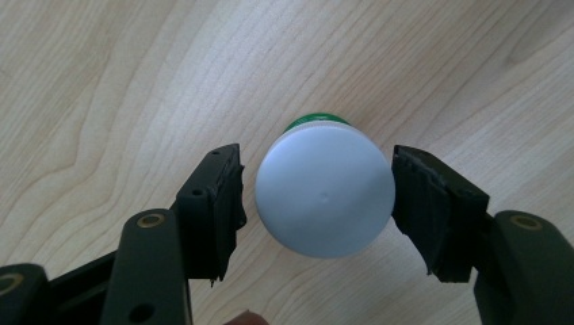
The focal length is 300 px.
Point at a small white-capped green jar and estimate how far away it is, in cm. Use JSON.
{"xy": [325, 180], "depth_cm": 8.4}
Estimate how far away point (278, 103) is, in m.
0.13
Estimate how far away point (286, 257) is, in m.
0.15
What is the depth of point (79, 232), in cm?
15.8
